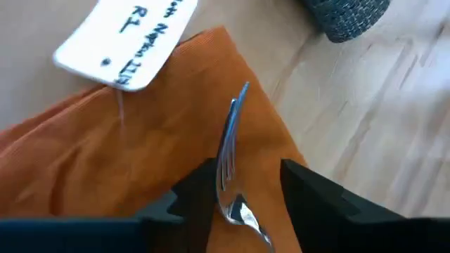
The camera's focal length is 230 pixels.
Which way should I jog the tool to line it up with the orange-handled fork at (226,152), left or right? Hmm, left.
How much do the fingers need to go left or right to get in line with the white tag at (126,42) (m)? Roughly 0.050m left.
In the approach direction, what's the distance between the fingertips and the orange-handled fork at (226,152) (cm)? Approximately 0.6cm.
